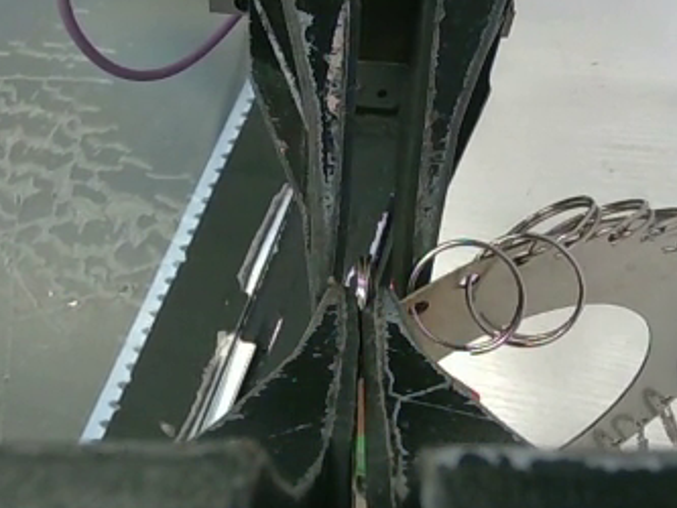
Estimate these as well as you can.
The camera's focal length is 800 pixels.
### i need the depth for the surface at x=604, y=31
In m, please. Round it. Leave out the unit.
0.46

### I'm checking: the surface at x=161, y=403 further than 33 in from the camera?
no

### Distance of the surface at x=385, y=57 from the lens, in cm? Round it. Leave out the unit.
16

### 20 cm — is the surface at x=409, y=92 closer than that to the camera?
yes

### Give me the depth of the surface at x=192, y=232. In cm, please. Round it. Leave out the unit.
48

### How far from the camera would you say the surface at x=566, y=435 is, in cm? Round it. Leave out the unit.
36

